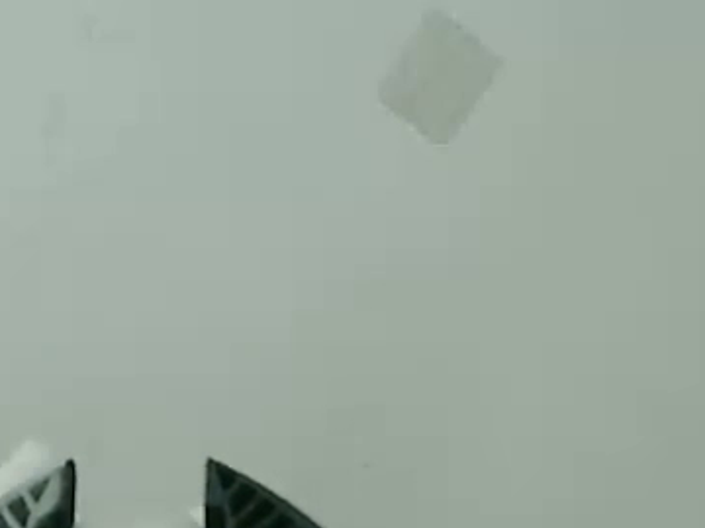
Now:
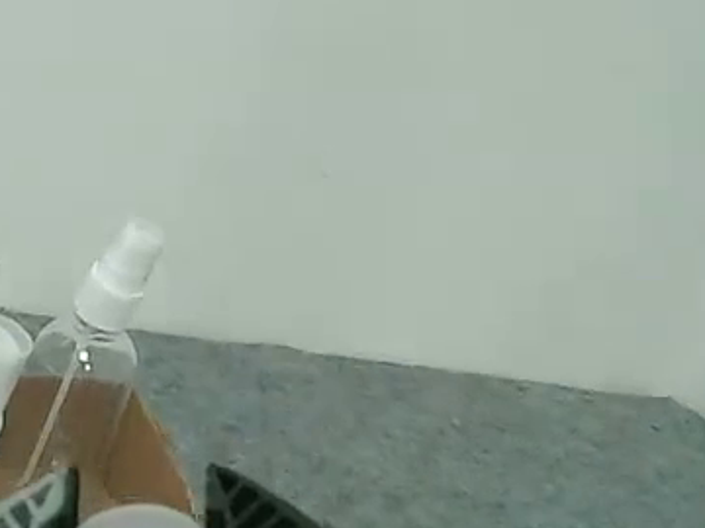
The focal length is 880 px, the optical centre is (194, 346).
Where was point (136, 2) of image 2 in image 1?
[225, 310]
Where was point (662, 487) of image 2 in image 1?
out of view
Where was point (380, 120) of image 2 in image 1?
[424, 438]
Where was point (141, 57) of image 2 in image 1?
[221, 353]
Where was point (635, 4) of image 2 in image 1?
[663, 377]
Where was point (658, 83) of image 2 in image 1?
[685, 447]
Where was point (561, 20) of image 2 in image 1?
[594, 379]
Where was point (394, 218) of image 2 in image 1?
[428, 527]
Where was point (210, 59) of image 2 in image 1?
[280, 364]
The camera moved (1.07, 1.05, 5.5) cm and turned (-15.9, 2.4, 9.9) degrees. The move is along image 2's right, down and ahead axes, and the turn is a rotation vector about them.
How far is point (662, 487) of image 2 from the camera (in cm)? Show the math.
Match in image 1: out of view, so can't triangulate
Depth ≈ 66.9 cm
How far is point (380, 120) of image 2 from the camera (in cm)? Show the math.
Match in image 1: (424, 438)
Lens distortion: small
With the camera's turn undone = (424, 438) rotated by (15.9, -2.4, -9.9) degrees = (379, 155)
Parallax in y = 155 - 120 = 35 px
Pixels from centre = 155 - 346 = -191 px
Depth = (focal length * move down - pixels from centre * move ahead) / parallax = (880 * 1.05 - (-191) * 5.5) / 35 = (924 - (-1050.5)) / 35 = 1974.5 / 35 = 56.4 cm
